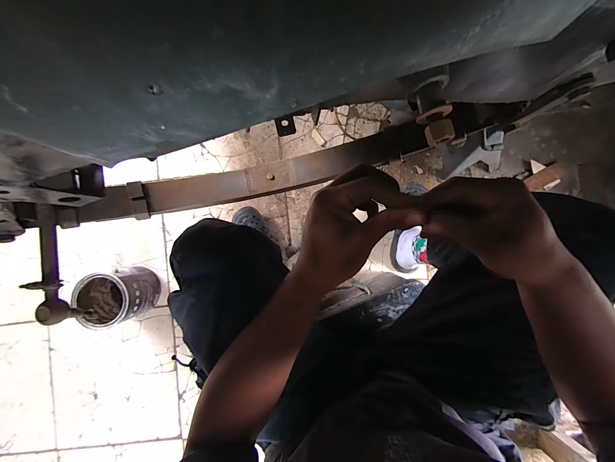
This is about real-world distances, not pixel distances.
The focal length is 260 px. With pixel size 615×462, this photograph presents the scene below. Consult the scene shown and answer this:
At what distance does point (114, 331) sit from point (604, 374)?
1006mm

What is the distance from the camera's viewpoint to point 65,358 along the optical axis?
0.776 meters

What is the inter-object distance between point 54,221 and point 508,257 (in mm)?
622

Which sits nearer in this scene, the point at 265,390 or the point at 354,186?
the point at 354,186

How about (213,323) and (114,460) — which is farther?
(114,460)

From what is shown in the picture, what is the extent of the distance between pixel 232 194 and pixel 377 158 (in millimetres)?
314

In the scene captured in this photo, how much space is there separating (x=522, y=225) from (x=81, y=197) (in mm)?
499

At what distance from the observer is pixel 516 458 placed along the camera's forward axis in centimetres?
40.2

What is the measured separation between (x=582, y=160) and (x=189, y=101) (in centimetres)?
113.2

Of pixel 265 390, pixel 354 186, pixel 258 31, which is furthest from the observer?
pixel 265 390

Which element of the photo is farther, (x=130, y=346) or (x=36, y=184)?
(x=130, y=346)

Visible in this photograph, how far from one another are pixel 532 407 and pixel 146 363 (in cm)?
92.1

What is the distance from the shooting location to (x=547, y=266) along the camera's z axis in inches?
8.53

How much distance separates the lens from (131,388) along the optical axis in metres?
0.790

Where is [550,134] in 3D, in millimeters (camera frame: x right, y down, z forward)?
(744, -295, 801)

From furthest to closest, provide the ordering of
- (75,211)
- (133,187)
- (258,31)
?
(133,187) > (75,211) > (258,31)

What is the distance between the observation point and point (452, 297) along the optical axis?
1.300ft

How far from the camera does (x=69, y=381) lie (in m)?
0.754

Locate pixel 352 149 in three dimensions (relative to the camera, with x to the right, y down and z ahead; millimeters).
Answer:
(95, -172, 553)

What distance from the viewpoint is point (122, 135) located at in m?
0.133

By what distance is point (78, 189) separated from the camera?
34.4cm

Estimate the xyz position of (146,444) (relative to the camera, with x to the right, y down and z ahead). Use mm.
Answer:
(-478, 631, 773)

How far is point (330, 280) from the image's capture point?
9.61 inches
